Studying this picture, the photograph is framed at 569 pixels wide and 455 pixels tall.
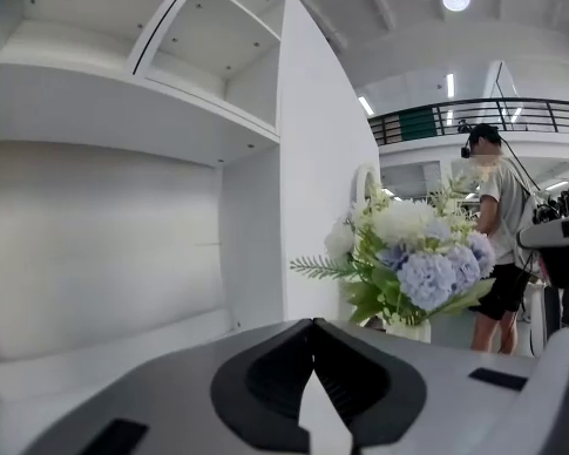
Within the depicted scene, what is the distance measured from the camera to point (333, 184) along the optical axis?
3.456ft

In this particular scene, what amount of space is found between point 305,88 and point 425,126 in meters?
4.18

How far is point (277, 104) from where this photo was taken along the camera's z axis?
0.37 metres

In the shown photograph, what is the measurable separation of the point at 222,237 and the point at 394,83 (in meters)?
5.53

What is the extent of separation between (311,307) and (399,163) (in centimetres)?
399.6

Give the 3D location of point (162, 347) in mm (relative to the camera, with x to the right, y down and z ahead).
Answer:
(-335, 314, 376)

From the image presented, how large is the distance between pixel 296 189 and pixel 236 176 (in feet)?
1.14

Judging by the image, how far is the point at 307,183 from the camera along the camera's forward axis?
0.85 metres

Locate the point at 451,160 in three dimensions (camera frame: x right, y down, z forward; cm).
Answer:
(343.1, -148.0, 264.8)

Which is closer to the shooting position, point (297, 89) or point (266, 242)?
point (266, 242)

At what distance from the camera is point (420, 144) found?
2969mm

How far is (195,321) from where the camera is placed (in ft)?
1.51

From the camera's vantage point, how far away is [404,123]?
340.2 centimetres

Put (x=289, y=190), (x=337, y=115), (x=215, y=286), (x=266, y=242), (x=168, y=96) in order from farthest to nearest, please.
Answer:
(x=337, y=115)
(x=289, y=190)
(x=215, y=286)
(x=266, y=242)
(x=168, y=96)

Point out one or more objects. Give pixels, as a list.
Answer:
- flowers (417, 265)

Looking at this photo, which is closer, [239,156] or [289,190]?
[239,156]

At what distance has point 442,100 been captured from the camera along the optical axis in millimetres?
2761

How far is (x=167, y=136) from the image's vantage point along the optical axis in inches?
12.37
